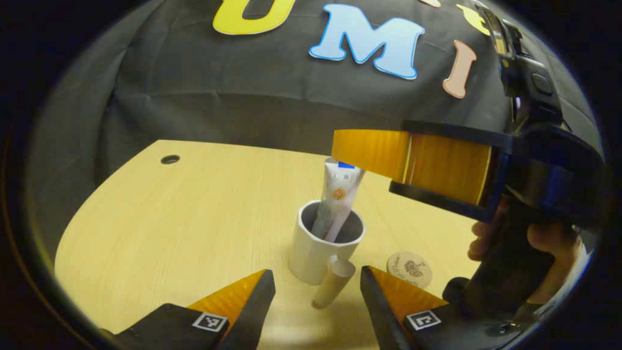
Estimate depth: the round coaster at (409, 267). (in centimetres) Answer: 29.6 centimeters
Tell me the distance between the round coaster at (409, 267) and the desk at (173, 232). (in centimetres) Answer: 43.4 centimeters
How much more remote from the camera is the white cup at (318, 253) than the wooden handle at (332, 274) in centimetres? Answer: 3.8 centimeters
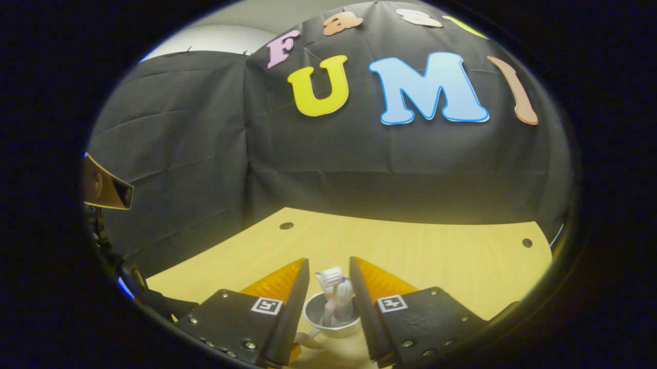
Estimate depth: pixel (316, 143). (in centimetres) Answer: 68.5 centimeters
Tell me the distance between pixel (404, 152) and pixel (421, 258). (in centimetres) Answer: 36.5 centimeters
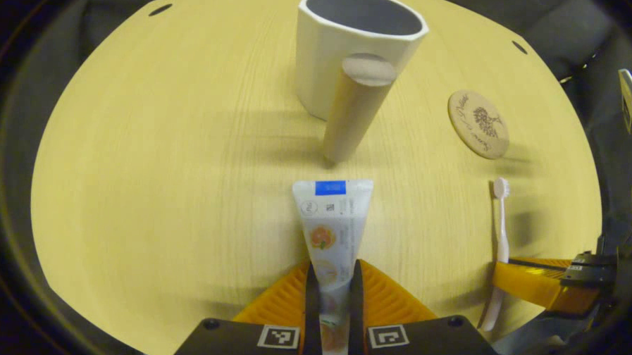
Estimate depth: the toothbrush at (503, 249). (in centimetres) Answer: 16.1 centimeters
Tell me the distance between the round cork coaster at (479, 124) and the toothbrush at (503, 249). (in centimetres) Answer: 16.6 centimeters
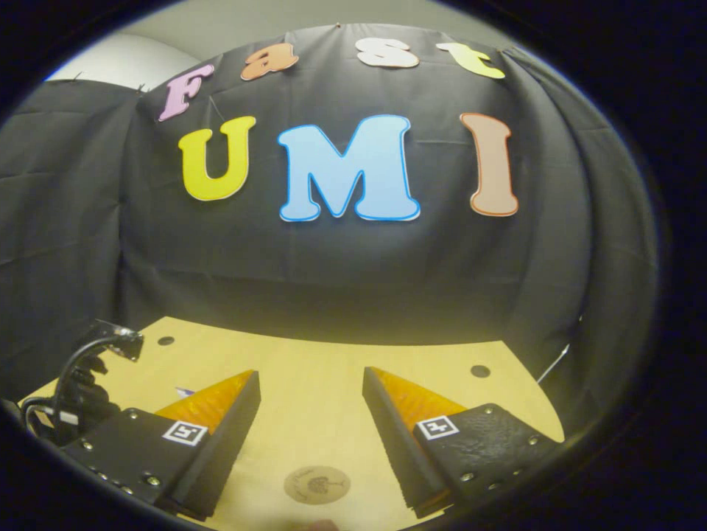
Estimate depth: pixel (415, 323). (in centimetres) Answer: 59.7 centimeters
Tell me the distance between pixel (459, 344) and pixel (486, 207). (in centimetres) Answer: 41.2 centimeters
